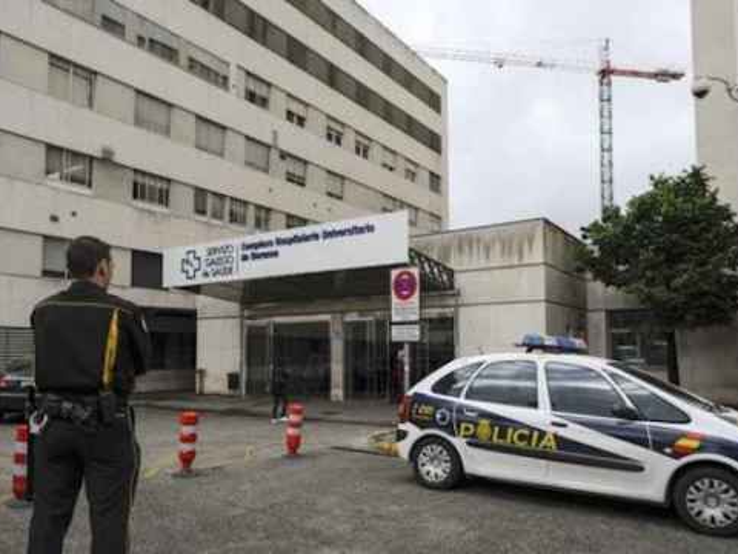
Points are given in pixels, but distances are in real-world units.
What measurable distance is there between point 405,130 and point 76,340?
4305 cm

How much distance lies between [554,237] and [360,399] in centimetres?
777

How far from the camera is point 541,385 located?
7.20 m

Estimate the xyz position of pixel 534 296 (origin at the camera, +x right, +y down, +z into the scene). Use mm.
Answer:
(4441, 516, 17636)

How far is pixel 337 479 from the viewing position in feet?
27.4

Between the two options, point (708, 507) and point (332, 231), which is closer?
point (708, 507)

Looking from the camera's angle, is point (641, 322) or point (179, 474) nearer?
point (179, 474)

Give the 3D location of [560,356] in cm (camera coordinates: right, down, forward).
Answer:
(213, 88, 729)

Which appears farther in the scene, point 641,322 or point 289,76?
point 289,76

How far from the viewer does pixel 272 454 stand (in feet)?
34.2

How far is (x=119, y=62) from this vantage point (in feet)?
87.7

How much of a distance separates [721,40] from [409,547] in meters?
26.3

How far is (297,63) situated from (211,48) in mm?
6285

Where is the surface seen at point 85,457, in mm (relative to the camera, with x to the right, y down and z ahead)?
(-1510, 963, 3585)

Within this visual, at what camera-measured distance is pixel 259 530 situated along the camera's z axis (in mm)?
6043

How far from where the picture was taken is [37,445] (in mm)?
3687

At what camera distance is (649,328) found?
754 inches

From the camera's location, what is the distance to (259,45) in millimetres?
33715

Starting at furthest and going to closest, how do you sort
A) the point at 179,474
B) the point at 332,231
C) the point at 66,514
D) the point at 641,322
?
the point at 641,322, the point at 332,231, the point at 179,474, the point at 66,514

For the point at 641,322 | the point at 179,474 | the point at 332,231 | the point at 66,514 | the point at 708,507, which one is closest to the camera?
the point at 66,514

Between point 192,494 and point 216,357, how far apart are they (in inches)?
664

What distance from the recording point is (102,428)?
3575mm

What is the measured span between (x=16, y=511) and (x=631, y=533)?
5.93 m
